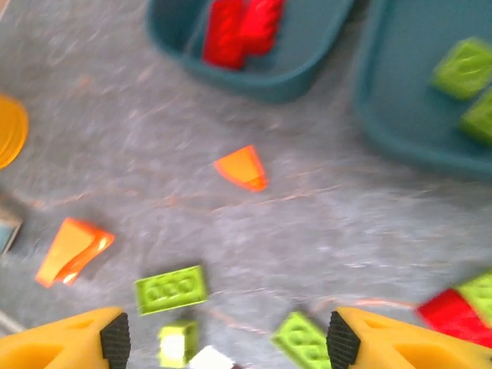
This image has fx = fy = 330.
[request] If this photo were mirrored left-to-right, would the orange lego at (81, 241) then appear to the right of the green lego at (177, 335)?
[reply] yes
[request] Would cropping away the right half of this picture keep the orange lego at (81, 241) in view?
[reply] yes
[request] With a dark bar growing down from the image's top, would the green lego at (177, 335) stay uncovered longer than the orange lego at (81, 241)?
[reply] yes
